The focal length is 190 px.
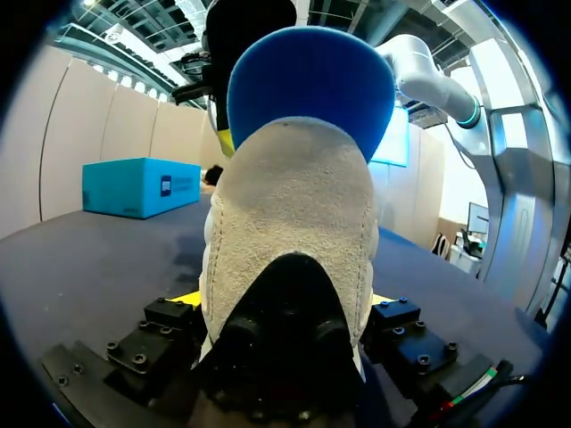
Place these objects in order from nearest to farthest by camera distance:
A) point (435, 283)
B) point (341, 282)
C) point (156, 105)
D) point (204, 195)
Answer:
point (341, 282) → point (435, 283) → point (204, 195) → point (156, 105)

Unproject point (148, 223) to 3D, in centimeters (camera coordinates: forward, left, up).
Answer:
(32.5, 28.6, -1.1)

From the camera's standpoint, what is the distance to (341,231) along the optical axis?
0.07m

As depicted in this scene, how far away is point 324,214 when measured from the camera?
2.64 inches

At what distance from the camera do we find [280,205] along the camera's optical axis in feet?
0.22

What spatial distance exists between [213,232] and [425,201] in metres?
2.90

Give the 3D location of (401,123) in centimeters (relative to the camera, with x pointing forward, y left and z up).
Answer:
(149.3, -122.1, 98.2)

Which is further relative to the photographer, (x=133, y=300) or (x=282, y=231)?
(x=133, y=300)

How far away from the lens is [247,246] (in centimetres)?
6.5

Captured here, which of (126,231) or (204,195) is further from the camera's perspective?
(204,195)

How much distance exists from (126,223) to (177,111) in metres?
2.51

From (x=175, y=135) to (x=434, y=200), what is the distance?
151.18 inches

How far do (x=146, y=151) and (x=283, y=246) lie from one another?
8.461 feet

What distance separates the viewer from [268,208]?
0.07 meters

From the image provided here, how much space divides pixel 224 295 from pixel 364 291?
0.05m

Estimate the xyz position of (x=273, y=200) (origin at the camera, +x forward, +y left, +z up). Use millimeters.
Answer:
(68, 4, 6)

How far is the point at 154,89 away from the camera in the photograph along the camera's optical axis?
10.571 ft

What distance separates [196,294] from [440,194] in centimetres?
325.1

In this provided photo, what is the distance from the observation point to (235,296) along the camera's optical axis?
0.204 ft

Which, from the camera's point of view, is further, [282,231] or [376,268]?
[376,268]

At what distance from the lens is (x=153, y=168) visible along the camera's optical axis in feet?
1.17

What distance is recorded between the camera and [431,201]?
215.1cm

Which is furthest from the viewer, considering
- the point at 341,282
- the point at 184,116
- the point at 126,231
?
the point at 184,116
